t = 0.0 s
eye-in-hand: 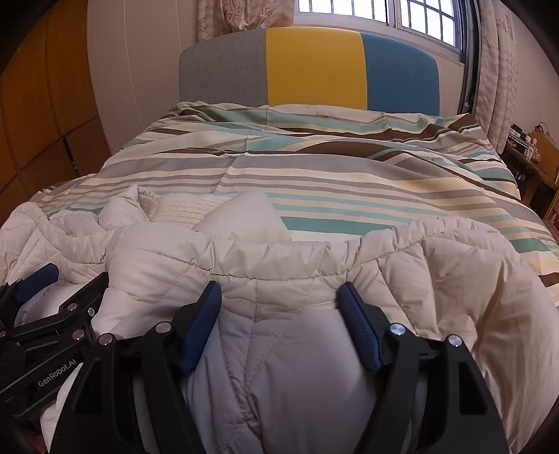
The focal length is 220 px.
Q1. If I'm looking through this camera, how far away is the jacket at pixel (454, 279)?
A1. Around 8.8 centimeters

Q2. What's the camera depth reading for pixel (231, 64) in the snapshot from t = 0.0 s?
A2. Around 61.5 centimeters

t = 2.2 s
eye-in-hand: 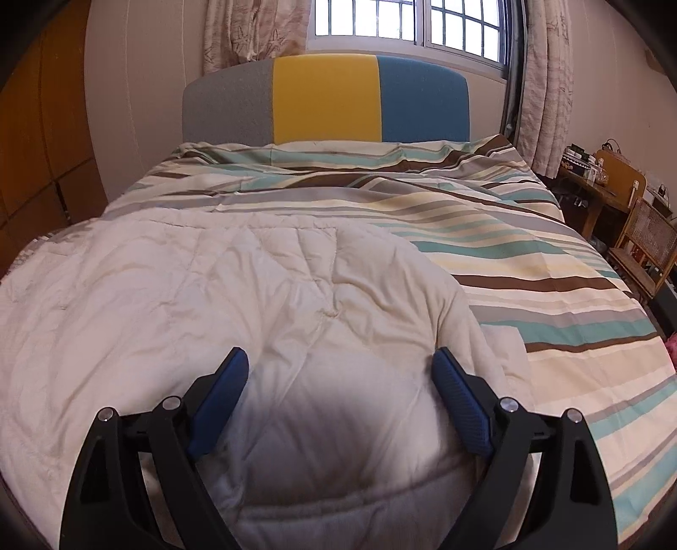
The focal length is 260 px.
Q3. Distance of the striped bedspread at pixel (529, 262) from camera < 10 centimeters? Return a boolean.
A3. False

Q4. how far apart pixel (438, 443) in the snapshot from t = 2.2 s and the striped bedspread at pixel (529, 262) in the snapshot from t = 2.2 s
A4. Around 25.3 centimeters

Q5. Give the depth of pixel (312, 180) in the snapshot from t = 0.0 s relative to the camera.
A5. Around 24.0 centimeters

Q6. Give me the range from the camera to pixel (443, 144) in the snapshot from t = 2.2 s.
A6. Around 78.8 centimeters

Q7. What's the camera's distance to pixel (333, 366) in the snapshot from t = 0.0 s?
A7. Around 6.9 centimeters

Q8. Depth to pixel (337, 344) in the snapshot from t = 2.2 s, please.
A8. Around 13.2 centimeters

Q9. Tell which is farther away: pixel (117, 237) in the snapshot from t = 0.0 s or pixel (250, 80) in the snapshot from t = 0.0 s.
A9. Pixel (250, 80) in the snapshot from t = 0.0 s

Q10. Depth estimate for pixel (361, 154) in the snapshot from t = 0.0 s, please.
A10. Around 28.2 centimeters

